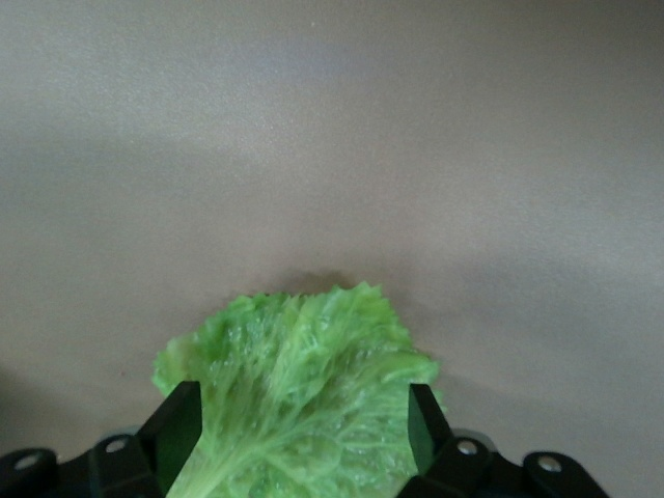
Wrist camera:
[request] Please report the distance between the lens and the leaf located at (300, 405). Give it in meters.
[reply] Roughly 0.161 m from the viewpoint.
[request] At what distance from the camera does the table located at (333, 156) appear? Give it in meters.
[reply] I'd say 0.169 m.
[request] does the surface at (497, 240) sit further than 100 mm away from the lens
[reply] yep
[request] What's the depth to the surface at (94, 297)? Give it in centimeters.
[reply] The camera is 17.9 cm from the surface at (94, 297).
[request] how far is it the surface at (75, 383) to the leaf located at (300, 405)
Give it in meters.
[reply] I'd say 0.109 m.
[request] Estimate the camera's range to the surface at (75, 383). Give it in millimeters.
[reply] It's 184 mm away.
